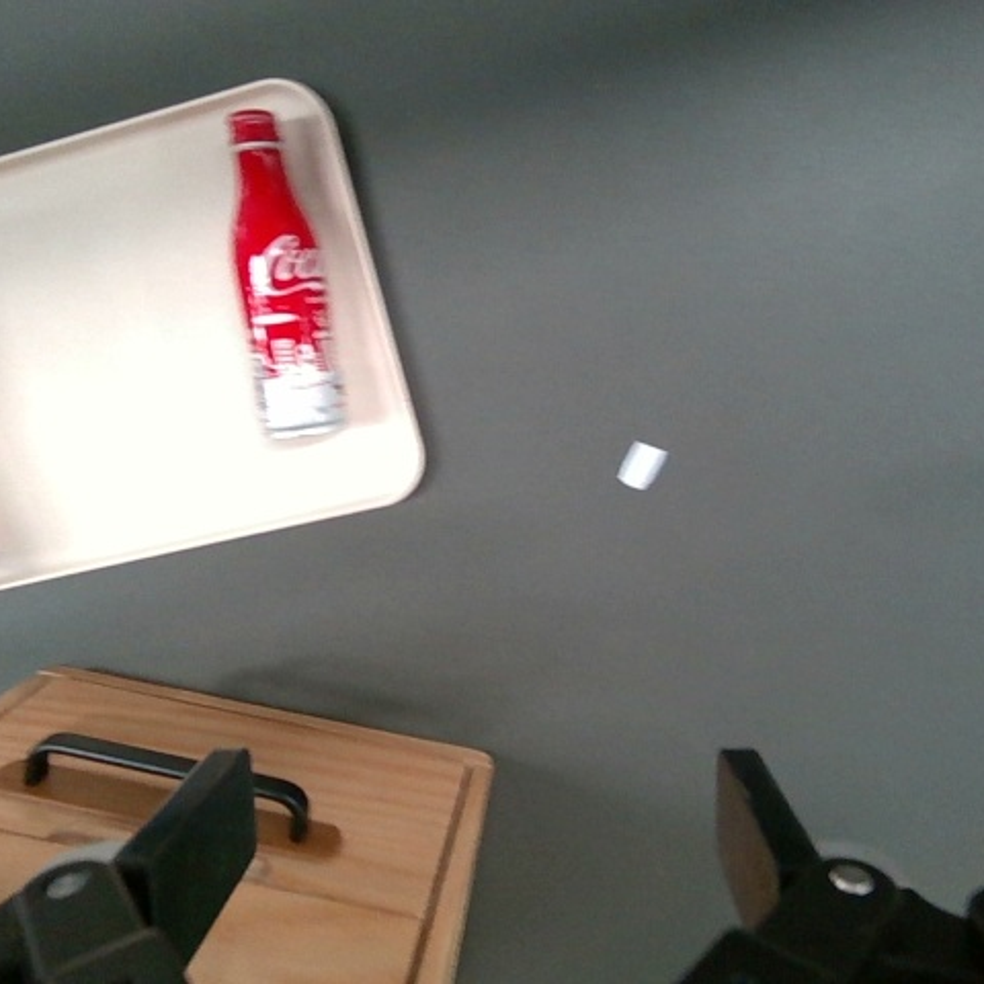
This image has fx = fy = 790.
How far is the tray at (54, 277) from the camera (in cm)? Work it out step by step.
Real size ≈ 27.8 cm
Opposite edges: (88, 132), (189, 546)
Size in the image = sqrt((189 - 88)^2 + (546 - 132)^2) = 426 px
Depth = focal length * real size / size in the image = 790 * 27.8 / 426 = 51.6 cm
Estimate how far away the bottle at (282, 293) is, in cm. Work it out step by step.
Real size ≈ 19.2 cm
Opposite edges: (256, 110), (303, 432)
Size in the image = sqrt((303 - 256)^2 + (432 - 110)^2) = 325 px
Depth = focal length * real size / size in the image = 790 * 19.2 / 325 = 46.7 cm
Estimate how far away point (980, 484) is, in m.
0.511
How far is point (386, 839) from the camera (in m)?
0.473
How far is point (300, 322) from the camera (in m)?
0.475
